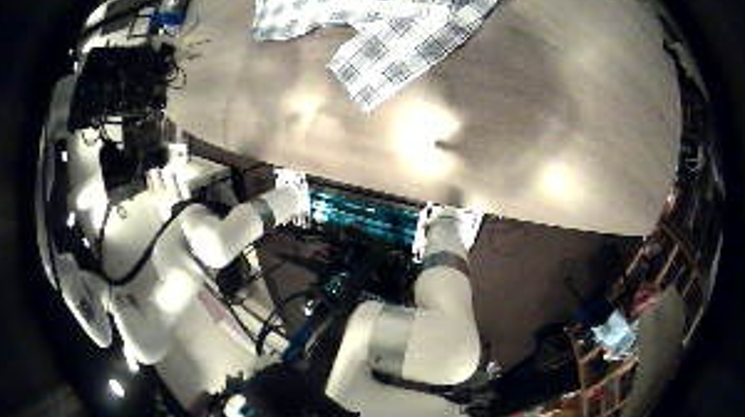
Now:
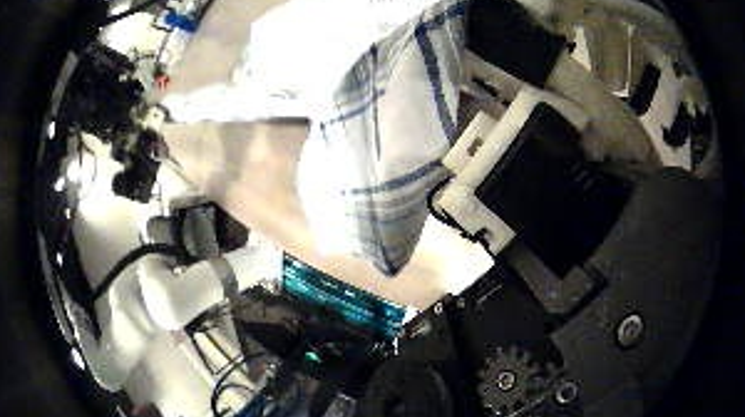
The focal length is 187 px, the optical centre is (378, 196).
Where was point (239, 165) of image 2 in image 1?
[264, 115]
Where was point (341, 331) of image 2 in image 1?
[366, 247]
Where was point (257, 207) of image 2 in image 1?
[285, 145]
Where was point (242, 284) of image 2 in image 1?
[277, 218]
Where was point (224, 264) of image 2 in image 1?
[260, 201]
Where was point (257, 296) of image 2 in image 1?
[290, 231]
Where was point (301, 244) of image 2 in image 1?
[327, 164]
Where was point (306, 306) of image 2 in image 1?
[334, 232]
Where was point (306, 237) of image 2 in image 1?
[330, 156]
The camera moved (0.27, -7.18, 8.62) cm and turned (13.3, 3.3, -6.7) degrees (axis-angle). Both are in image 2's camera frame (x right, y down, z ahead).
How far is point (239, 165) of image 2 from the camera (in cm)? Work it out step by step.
Match in image 1: (264, 115)
Lens distortion: too large to triangulate
Depth ~ 32.6 cm
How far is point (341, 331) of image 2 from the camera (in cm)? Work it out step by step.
Match in image 1: (366, 247)
Lens distortion: too large to triangulate
Depth ~ 38.6 cm
